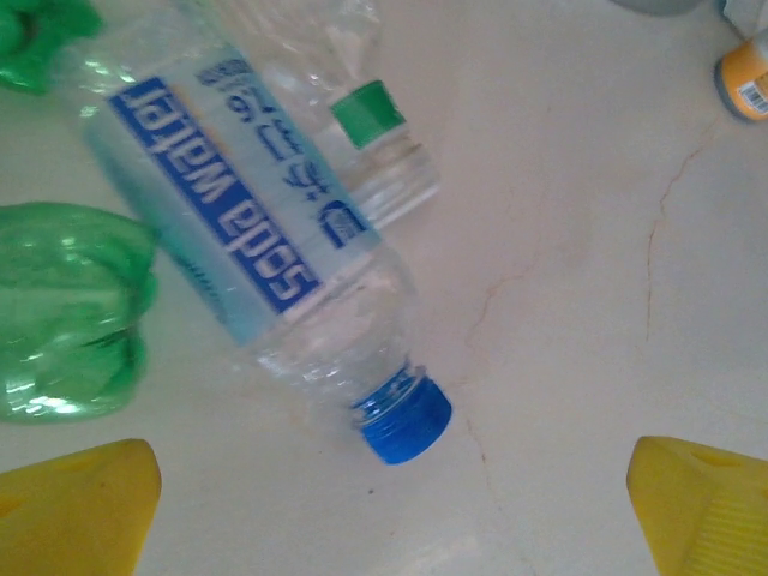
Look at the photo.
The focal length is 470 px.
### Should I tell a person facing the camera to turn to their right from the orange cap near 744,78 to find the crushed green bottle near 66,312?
yes

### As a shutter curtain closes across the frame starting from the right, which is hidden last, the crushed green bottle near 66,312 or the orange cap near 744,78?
the crushed green bottle

